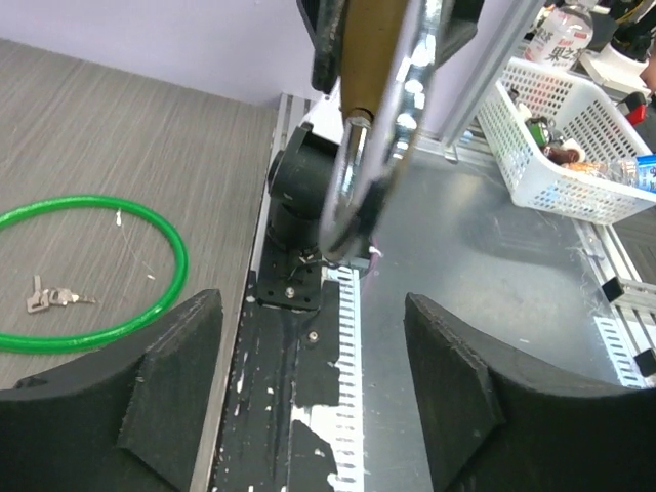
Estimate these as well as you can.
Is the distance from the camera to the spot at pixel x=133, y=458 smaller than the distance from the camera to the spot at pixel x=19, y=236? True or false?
true
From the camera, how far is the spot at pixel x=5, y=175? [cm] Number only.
48
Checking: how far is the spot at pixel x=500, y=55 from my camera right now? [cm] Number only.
65
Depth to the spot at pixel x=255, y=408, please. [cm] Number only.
40
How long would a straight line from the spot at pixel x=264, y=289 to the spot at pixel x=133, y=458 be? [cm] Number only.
40
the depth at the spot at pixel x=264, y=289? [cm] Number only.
47
